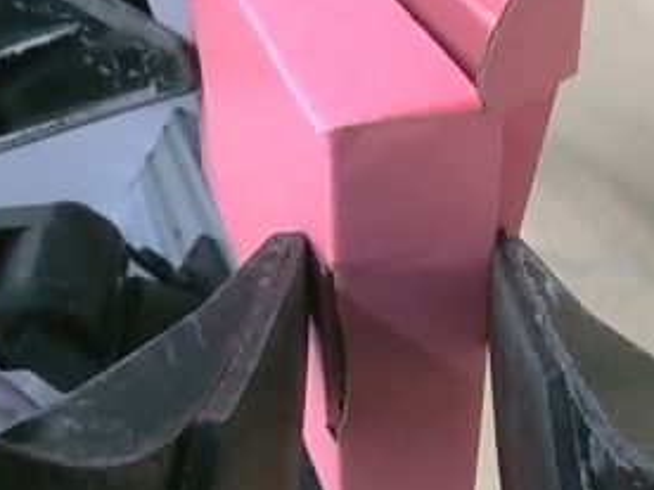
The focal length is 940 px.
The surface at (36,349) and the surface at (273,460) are 42.1 centimetres apart.
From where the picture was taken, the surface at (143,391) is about 8.7 centimetres away.
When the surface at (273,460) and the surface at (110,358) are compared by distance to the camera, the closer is the surface at (273,460).
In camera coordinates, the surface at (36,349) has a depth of 49.4 centimetres.
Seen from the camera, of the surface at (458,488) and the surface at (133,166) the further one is the surface at (133,166).
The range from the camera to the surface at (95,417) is 7.9 centimetres.
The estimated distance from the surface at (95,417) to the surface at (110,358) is 44.5 centimetres.
